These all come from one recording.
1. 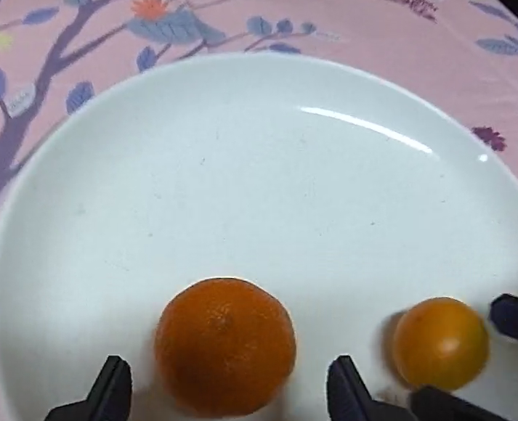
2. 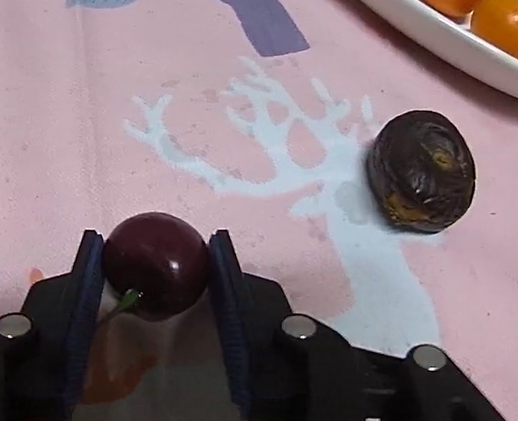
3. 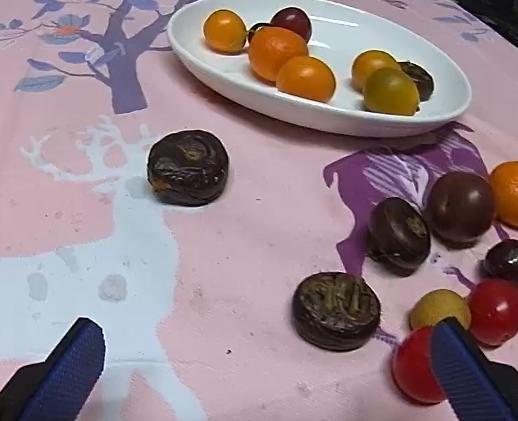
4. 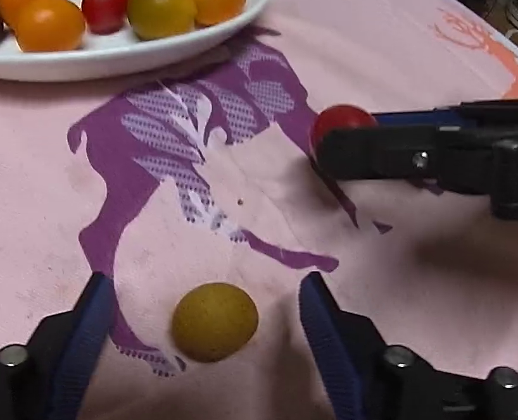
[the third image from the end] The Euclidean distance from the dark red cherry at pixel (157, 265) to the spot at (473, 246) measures 11.8 centimetres.
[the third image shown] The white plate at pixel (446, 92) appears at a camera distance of 31.8 centimetres.
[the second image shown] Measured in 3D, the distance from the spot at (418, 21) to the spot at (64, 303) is 17.1 centimetres.
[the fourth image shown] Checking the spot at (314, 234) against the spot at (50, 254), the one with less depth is the spot at (50, 254).
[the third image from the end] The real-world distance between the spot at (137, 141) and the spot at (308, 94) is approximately 7.2 centimetres.
